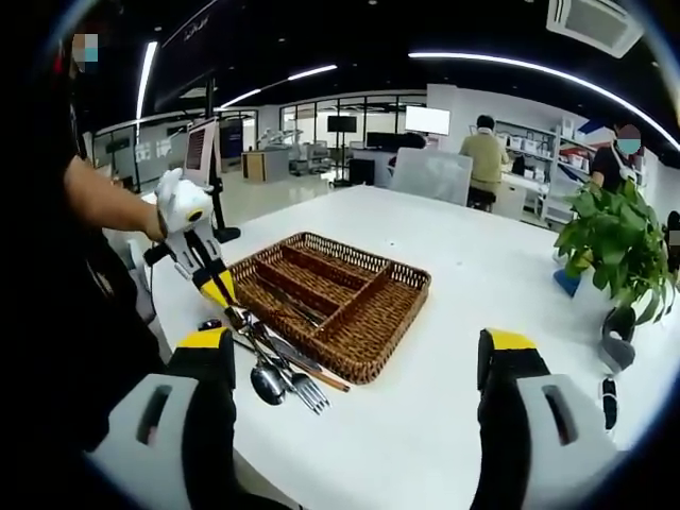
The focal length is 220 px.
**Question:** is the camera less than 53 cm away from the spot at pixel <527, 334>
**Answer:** yes

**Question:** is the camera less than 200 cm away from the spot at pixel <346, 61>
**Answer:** no

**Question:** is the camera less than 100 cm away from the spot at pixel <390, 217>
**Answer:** yes

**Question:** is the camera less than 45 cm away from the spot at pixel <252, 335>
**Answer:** yes

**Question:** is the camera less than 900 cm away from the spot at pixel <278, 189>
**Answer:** yes

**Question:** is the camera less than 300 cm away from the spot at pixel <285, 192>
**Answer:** no

